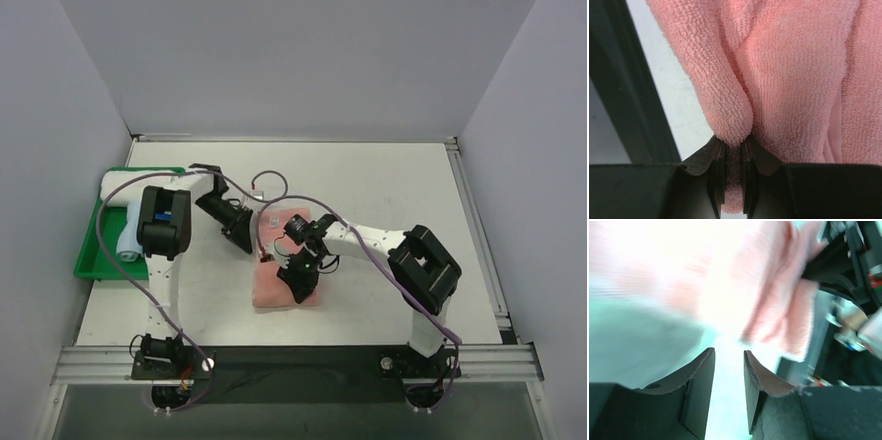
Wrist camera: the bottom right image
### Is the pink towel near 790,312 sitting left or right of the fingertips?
Right.

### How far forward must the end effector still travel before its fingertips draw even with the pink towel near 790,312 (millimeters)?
Roughly 112 millimeters.

